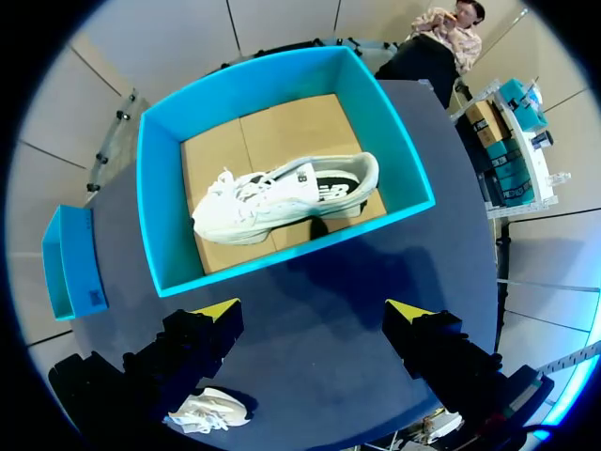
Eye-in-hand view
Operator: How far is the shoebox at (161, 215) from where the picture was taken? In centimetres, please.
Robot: roughly 23.0 centimetres
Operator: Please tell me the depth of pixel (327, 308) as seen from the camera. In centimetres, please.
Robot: roughly 33.7 centimetres
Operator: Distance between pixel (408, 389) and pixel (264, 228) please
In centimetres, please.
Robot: roughly 51.0 centimetres
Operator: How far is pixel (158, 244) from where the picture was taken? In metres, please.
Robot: roughly 0.208 metres
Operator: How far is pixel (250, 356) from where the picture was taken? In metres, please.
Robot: roughly 0.321 metres
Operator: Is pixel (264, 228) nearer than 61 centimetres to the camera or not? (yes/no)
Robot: yes
